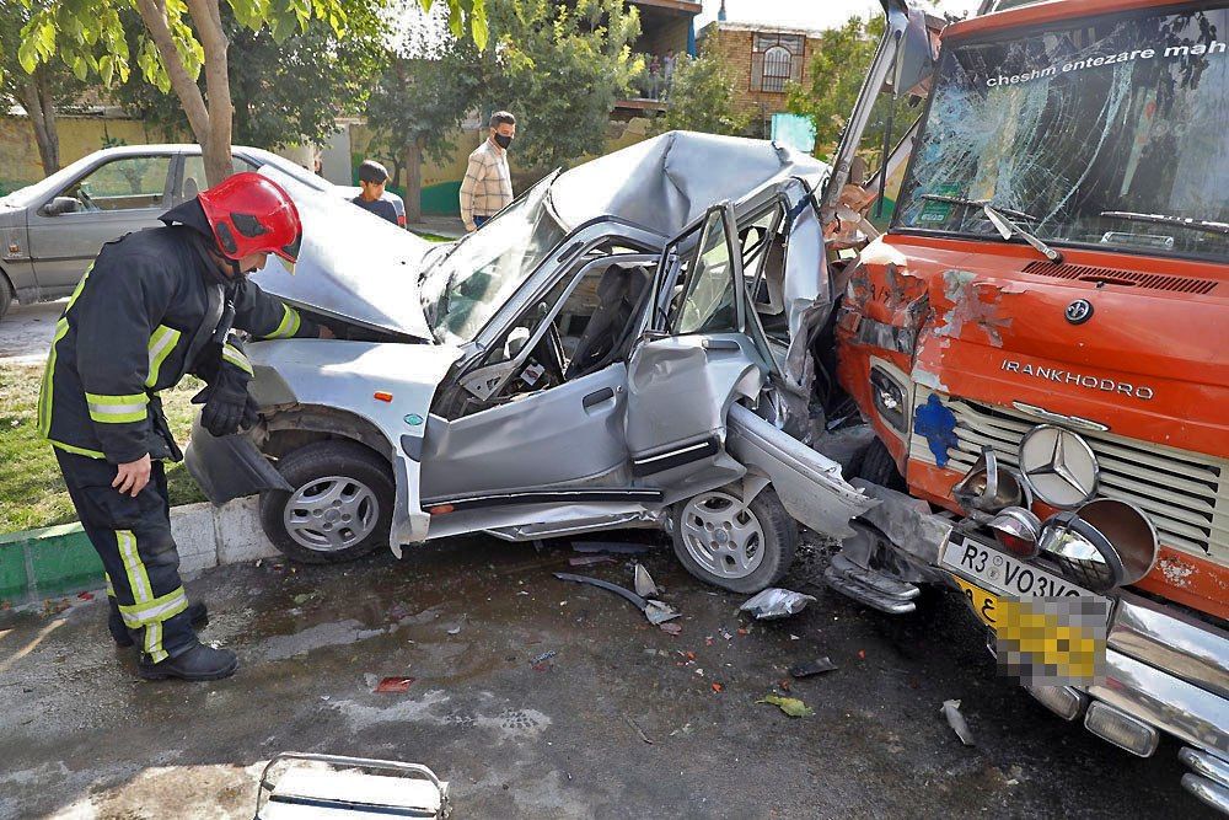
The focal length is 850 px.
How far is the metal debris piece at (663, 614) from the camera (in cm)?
381.2
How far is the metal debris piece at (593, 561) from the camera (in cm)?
431.2
